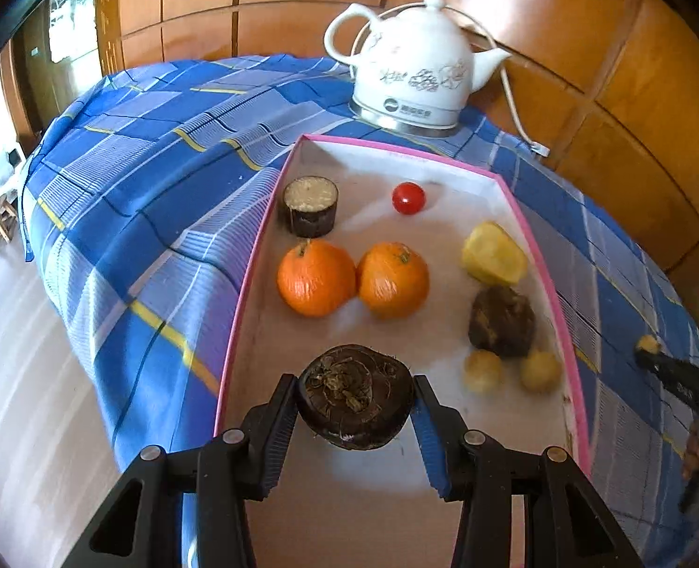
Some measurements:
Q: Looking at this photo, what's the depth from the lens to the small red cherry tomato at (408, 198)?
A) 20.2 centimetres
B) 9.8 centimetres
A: A
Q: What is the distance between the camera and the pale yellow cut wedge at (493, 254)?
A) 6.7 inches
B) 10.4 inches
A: A
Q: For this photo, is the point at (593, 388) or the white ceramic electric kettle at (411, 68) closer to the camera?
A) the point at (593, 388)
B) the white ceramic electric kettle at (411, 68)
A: A
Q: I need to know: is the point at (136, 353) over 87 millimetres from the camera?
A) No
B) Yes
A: B
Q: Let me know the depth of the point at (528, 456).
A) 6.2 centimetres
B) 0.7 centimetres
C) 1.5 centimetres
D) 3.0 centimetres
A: A
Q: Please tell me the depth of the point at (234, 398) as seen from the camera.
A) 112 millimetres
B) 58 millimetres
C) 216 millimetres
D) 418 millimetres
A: A
